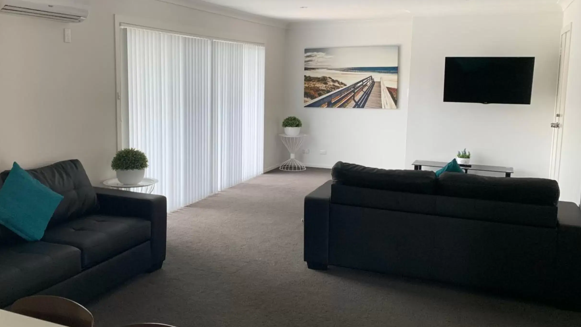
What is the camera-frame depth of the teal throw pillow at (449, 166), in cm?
452.7
